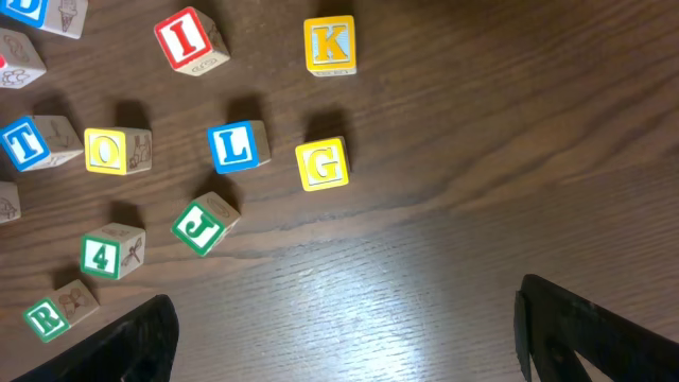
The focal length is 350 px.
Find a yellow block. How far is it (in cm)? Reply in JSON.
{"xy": [321, 154], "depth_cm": 21.9}
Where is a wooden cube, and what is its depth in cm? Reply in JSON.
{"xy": [187, 33], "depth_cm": 21.2}
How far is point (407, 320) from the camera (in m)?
0.269
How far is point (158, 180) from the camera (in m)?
0.265
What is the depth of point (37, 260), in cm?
28.8
